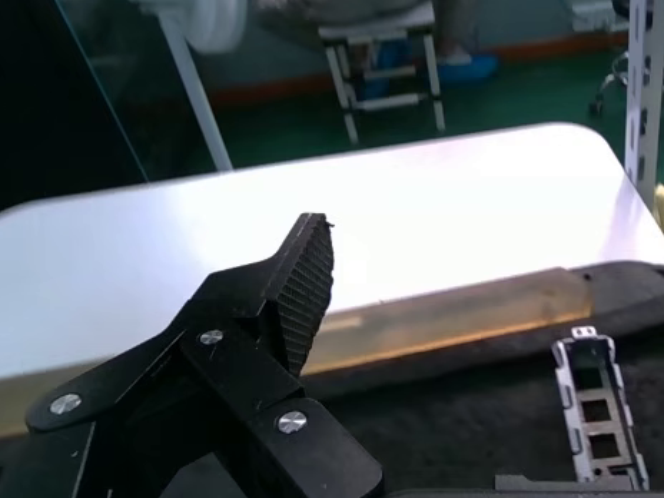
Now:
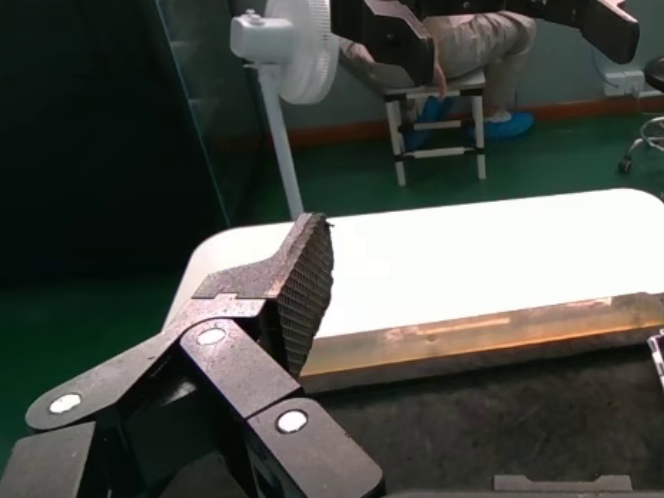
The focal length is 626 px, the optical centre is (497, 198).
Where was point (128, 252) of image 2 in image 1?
hidden
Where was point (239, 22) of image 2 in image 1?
out of view
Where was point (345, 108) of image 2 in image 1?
[285, 59]
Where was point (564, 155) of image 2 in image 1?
[531, 99]
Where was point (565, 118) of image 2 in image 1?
[532, 58]
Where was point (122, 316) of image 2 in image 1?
hidden
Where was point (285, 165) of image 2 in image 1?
[206, 124]
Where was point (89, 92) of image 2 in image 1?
out of view
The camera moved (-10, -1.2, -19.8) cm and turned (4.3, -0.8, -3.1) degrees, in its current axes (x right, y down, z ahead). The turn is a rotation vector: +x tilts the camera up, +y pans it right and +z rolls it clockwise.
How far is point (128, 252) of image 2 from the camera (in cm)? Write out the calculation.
Match in image 1: hidden, so can't triangulate
Depth ~ 191.5 cm
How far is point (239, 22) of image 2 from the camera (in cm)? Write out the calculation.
Match in image 1: out of view, so can't triangulate
Depth ~ 157.0 cm
